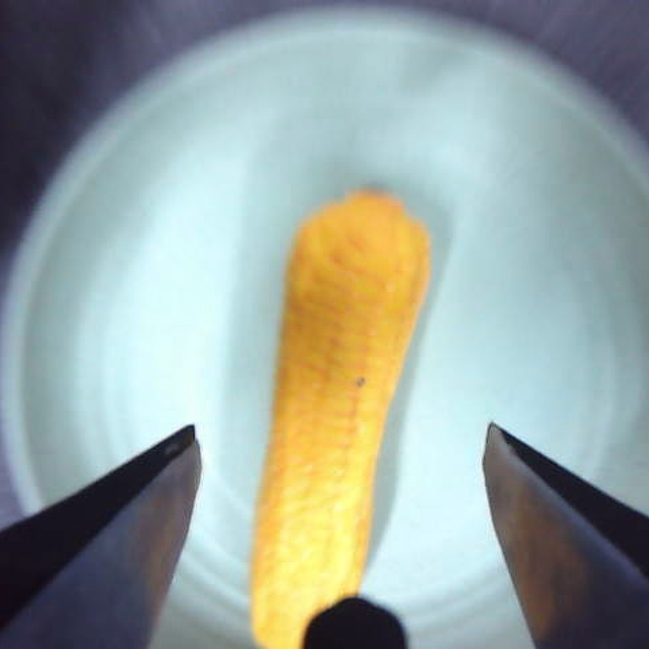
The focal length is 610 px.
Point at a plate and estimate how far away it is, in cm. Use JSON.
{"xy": [569, 323], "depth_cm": 19.3}
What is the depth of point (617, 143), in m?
0.170
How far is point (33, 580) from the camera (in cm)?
7.1
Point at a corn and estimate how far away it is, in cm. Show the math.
Pixel: (358, 264)
Opposite edges: (273, 409), (381, 434)
Apparent size = √((381 − 273)² + (434 − 409)²) = 111 px
Physical size ≈ 2.9 cm
Distance from the camera = focal length × physical size ÷ apparent size = 610 × 2.9 ÷ 111 = 15.9 cm
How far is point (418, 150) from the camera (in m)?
0.185
